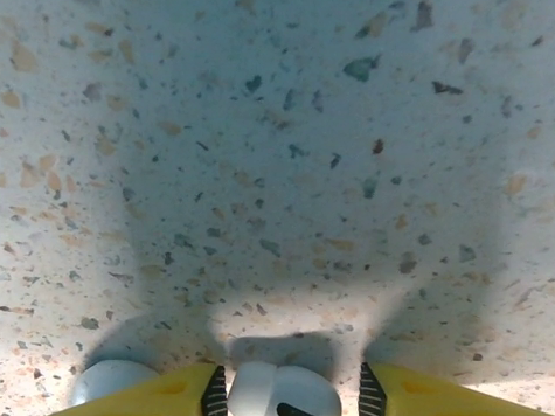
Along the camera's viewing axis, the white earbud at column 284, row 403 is eight centimetres out.
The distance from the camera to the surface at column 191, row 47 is six centimetres.
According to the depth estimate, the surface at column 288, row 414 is eight centimetres from the camera.
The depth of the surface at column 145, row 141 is seven centimetres.
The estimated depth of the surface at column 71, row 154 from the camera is seven centimetres.
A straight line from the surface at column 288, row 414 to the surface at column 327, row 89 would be six centimetres long.
